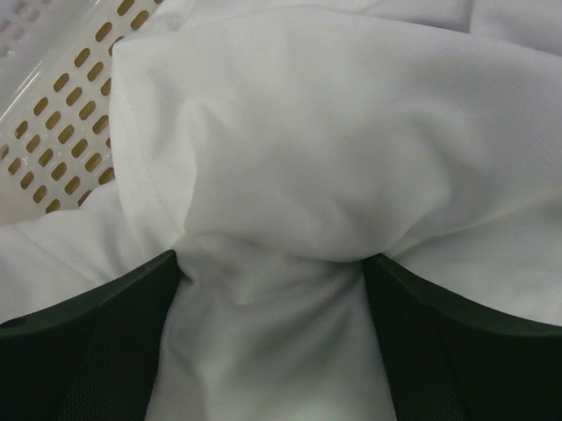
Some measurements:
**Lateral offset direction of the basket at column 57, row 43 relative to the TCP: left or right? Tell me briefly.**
Left, judging by the image.

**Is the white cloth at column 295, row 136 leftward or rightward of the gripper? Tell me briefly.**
Looks like right.

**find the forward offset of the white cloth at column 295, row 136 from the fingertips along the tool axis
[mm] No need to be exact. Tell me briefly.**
Approximately 12 mm.

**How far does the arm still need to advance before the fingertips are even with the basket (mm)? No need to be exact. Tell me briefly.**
Around 84 mm forward.

